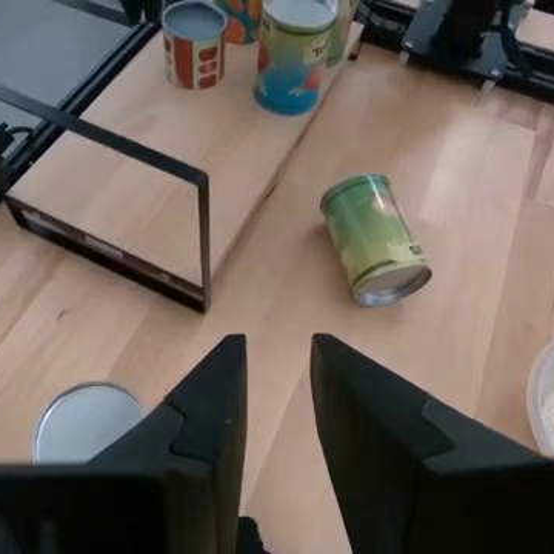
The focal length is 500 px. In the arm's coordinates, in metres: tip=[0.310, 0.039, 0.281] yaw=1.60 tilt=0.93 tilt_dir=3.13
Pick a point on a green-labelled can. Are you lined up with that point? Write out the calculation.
Green-labelled can: pixel (382, 256)
Where the gripper would land if lowered vertically: (227, 522)
Gap right in the picture ~ 0.119 m
Gap up in the picture ~ 0.186 m
Picture right, in the arm's axes = (cos(yaw), sin(yaw)) = (cos(1.60), sin(1.60)) = (-0.029, 1.000)
Picture up, in the arm's axes = (-sin(yaw), cos(yaw)) = (-1.000, -0.029)
Move = gap right * picture right + gap up * picture up = 0.119 * (-0.029, 1.000) + 0.186 * (-1.000, -0.029) = (-0.189, 0.114) m
New position = tip + move = (0.310, 0.039) + (-0.189, 0.114) = (0.121, 0.153) m
Distance to move = sqrt((-0.189)**2 + 0.114**2) = 0.221 m
Lined up (within 0.02 m)? 0.221 >= 0.02, so no
